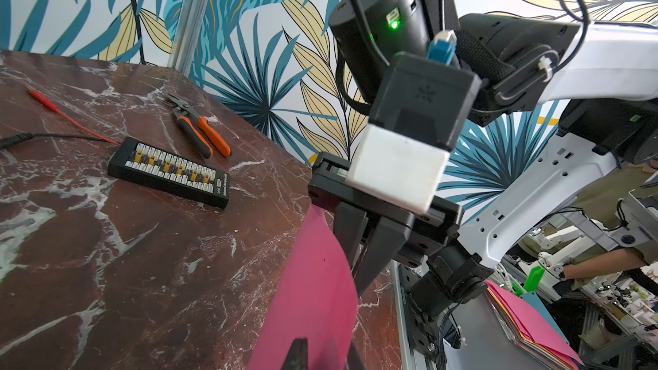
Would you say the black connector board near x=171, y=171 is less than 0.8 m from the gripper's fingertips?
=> Yes
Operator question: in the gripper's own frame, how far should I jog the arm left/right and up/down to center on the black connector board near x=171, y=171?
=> Left 0.207 m, then down 0.024 m
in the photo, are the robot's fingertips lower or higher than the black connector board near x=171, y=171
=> Lower
